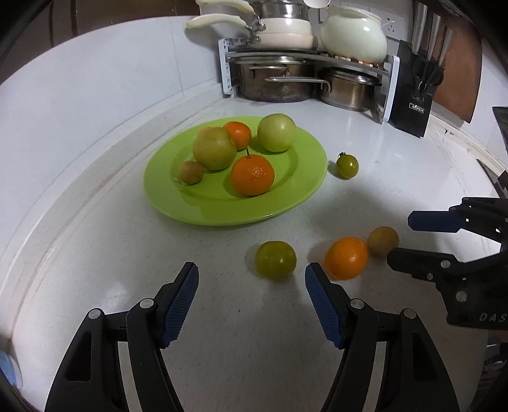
Would you say the small fruit at pixel (275, 260) is narrower than 6 centimetres? Answer yes or no.
=> yes
Looking at the picture, is the pot rack at pixel (229, 73) down or up from the plate at pixel (285, 202)? Just say which.
=> up
When the lone fruit at pixel (347, 166) is moved to the pot rack at pixel (229, 73), does it go right or left in the photo?
=> left
To put the orange at pixel (346, 258) where the pot rack at pixel (229, 73) is, should it go right or left in the photo?
=> left
If the orange at pixel (346, 258) marks the destination, how far should the plate at pixel (285, 202) travel left/right, up/down and forward/back as the camera sees it? (in cm)
=> 3.5 centimetres to the right, 4.0 centimetres down, 4.8 centimetres back
Taking the lone fruit at pixel (347, 166) as the reference, is the pot rack at pixel (229, 73) farther or closer from the camera's point of view?
=> farther
Would carrying the small fruit at pixel (275, 260) to the lone fruit at pixel (347, 166) move it farther from the camera or closer to the camera?
=> farther
